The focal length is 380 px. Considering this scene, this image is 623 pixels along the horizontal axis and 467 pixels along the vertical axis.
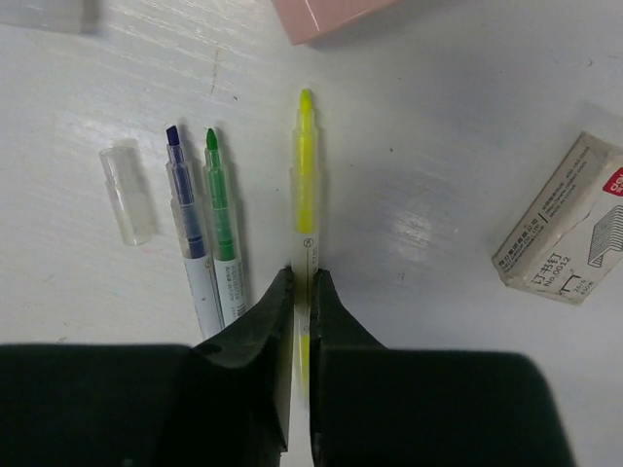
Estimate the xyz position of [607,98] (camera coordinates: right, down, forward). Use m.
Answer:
(0.088, -0.040, 0.115)

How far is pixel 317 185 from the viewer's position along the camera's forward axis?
127 millimetres

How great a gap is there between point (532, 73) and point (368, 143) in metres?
0.052

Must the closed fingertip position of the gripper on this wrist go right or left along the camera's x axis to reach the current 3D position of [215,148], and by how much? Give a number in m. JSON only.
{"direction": "left", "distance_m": 0.027}

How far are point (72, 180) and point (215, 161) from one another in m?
0.052

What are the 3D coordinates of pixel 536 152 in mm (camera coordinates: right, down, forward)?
(71, -26, 124)

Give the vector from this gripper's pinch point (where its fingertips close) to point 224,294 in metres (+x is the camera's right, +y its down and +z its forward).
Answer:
(-0.032, 0.006, 0.000)

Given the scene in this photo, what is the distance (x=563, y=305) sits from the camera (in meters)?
0.157

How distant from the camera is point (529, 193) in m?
0.131

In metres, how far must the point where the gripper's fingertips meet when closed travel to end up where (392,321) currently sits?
0.043

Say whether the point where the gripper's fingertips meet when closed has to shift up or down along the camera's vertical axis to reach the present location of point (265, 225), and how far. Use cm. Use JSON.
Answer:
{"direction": "up", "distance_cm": 2.1}

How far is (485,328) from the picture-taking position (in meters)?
0.163

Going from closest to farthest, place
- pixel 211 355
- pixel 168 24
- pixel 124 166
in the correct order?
1. pixel 211 355
2. pixel 168 24
3. pixel 124 166

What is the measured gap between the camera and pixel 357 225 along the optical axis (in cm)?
13.8

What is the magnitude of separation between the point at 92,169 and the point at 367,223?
95 mm

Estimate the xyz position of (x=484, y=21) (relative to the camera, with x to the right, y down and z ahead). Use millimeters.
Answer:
(45, -58, 105)

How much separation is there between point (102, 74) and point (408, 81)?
9.0 centimetres

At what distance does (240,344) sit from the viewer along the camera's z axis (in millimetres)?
78

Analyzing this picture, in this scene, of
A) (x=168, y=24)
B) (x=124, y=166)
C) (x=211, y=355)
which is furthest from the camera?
(x=124, y=166)

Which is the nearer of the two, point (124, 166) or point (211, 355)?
point (211, 355)

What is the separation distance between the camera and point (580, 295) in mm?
135

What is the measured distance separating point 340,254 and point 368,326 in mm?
39

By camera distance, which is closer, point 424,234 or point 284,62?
point 284,62

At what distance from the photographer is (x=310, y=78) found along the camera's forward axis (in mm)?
112

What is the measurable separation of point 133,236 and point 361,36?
0.339ft

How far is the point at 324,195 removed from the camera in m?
0.131
